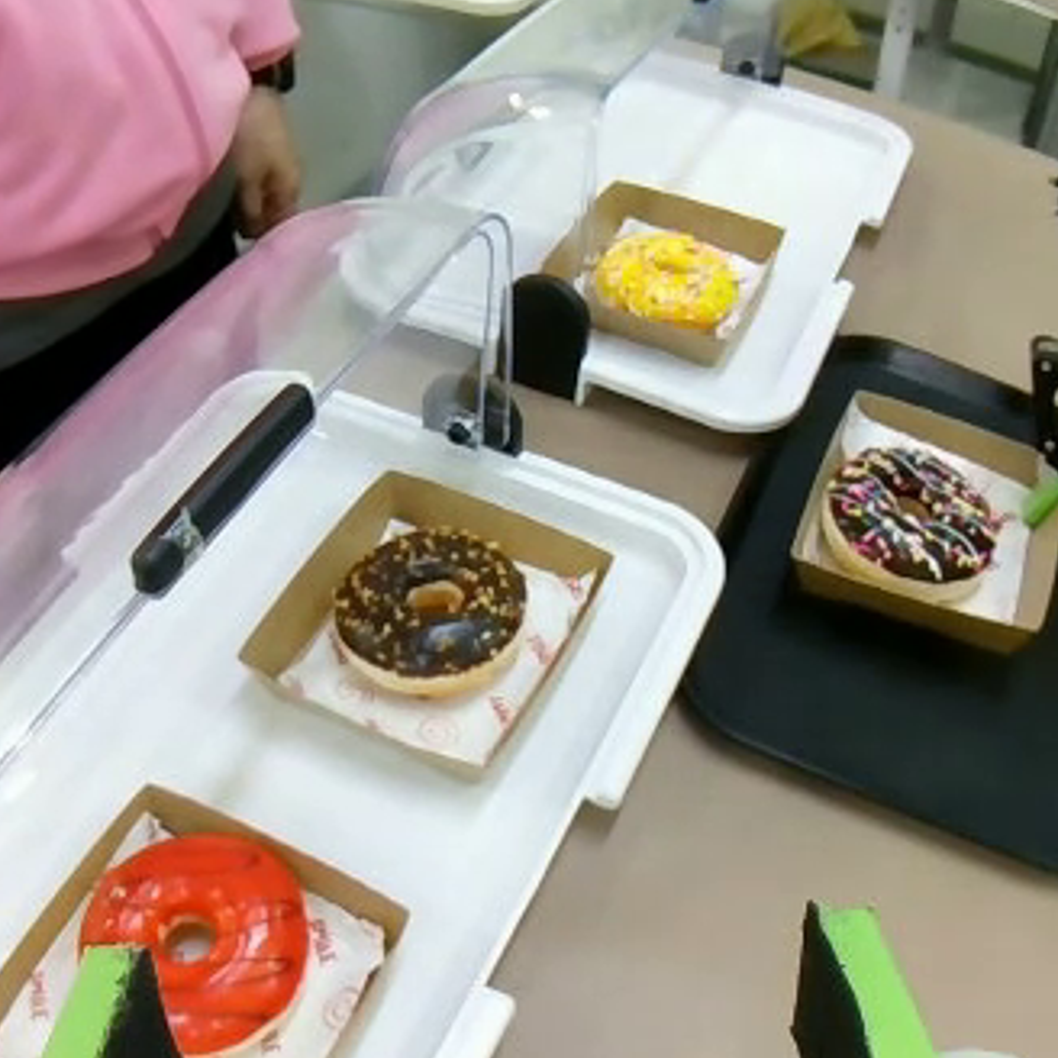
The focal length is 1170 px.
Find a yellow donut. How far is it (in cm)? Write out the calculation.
Location: (669, 279)
Edges: (601, 260), (736, 293)
Size in pixels = √((736 − 601)² + (293 − 260)²) = 139 px
Physical size ≈ 9.0 cm
Depth = focal length × physical size / size in pixels = 1170 × 9.0 / 139 = 75.8 cm
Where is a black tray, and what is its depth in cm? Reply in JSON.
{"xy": [1030, 749], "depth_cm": 53.3}
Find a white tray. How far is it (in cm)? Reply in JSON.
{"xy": [791, 159], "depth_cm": 86.7}
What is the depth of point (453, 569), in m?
0.569
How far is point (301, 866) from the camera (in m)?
0.472
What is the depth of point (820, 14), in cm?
206.9
